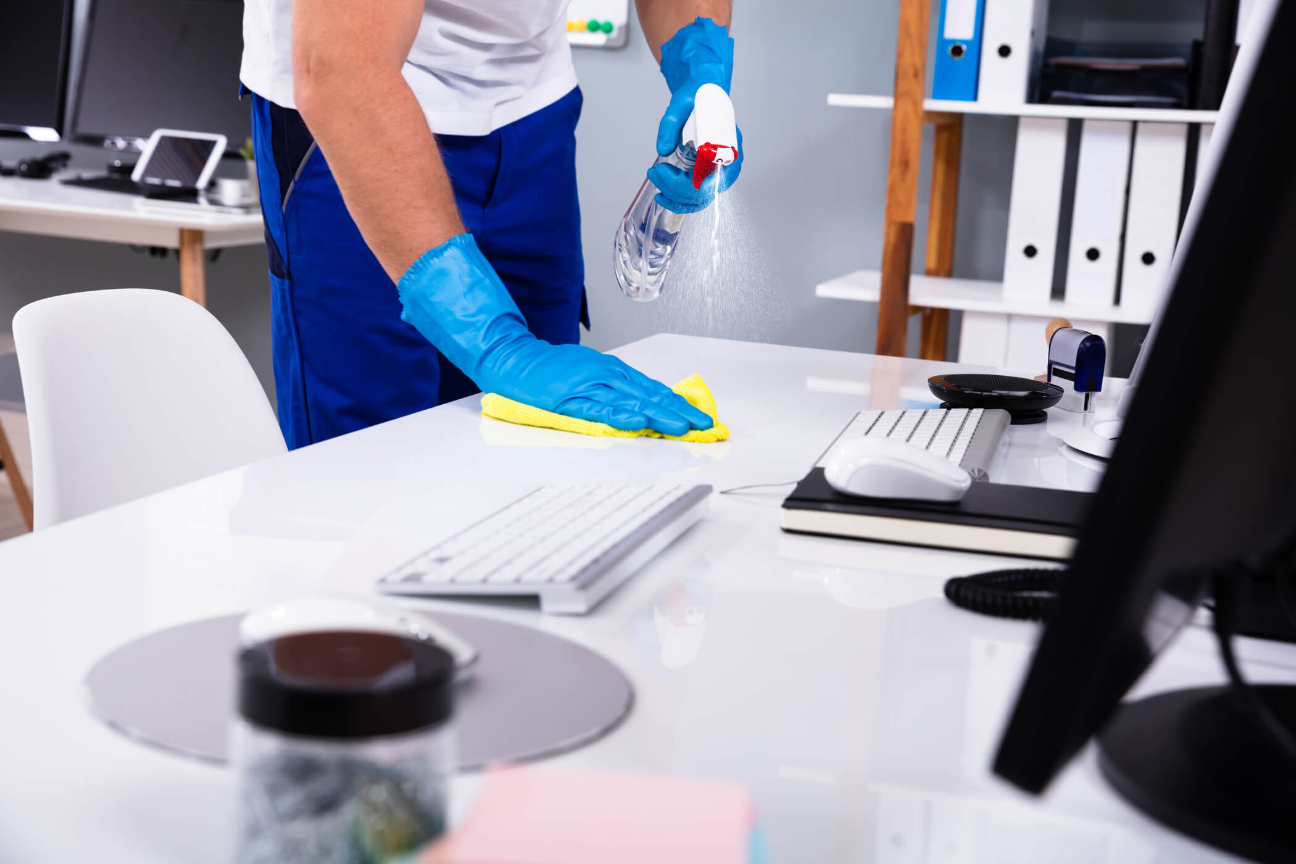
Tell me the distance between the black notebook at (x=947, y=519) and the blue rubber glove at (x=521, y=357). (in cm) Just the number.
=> 48.5
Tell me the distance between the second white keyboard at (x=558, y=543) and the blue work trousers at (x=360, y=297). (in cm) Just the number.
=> 70.8
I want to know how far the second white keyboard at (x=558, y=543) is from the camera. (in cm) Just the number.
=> 116.3
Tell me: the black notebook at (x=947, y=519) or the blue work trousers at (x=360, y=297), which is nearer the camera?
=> black notebook
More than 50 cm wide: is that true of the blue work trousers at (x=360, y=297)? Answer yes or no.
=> no
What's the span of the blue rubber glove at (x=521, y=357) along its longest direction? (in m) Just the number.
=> 0.276
